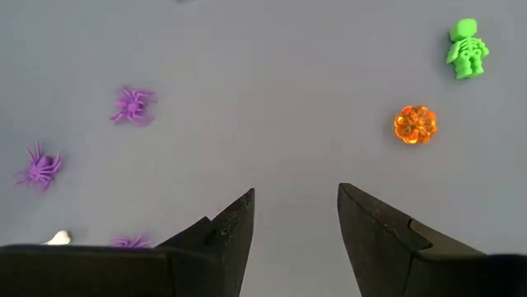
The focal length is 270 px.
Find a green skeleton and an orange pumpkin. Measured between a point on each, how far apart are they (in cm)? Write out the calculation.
Green skeleton: pixel (466, 48), depth ≈ 15.9 cm
Orange pumpkin: pixel (415, 124), depth ≈ 15.7 cm
Offset in the image plane ≈ 5.6 cm
Depth offset = 15.9 - 15.7 = 0.2 cm
Straight-line distance = sqrt(offset in the image plane^2 + depth offset^2) = sqrt(5.6^2 + 0.2^2) = 5.6 cm
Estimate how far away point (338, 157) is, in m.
0.17
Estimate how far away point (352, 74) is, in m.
0.17
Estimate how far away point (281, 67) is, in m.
0.17
